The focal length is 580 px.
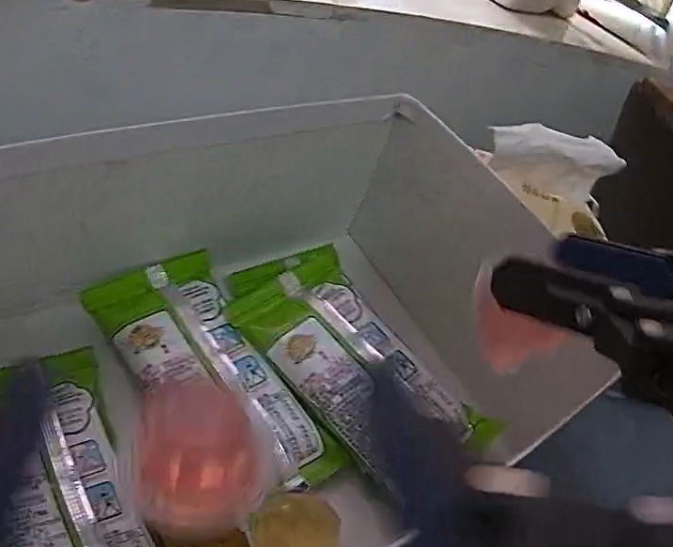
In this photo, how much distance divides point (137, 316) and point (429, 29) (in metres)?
0.34

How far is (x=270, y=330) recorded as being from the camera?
30.8 cm

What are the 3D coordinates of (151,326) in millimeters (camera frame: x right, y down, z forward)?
(-96, 29, 291)

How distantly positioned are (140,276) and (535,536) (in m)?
0.28

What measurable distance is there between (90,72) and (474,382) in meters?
0.32

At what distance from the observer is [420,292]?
1.209 ft

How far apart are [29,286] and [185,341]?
8.8cm

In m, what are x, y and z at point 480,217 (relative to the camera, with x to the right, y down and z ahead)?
(0.082, -0.030, 0.319)

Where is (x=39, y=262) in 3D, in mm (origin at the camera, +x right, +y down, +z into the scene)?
(-147, -4, 262)

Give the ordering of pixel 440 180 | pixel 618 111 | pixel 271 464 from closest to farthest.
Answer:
pixel 271 464 < pixel 440 180 < pixel 618 111

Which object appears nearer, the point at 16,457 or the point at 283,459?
the point at 16,457

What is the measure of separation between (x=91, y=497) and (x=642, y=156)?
79.7 centimetres

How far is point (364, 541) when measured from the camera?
0.27m

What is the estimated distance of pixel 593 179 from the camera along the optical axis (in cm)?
38.8

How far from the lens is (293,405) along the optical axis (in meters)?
0.29

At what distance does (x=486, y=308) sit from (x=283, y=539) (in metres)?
0.14

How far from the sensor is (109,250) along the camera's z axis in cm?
28.5

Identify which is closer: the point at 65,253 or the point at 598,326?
the point at 598,326

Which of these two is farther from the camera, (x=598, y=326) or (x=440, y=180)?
(x=440, y=180)

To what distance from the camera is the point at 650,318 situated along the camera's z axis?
14.9 cm

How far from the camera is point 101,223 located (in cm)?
26.8

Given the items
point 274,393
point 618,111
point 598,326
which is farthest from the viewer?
point 618,111

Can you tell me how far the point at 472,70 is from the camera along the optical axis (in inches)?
20.01
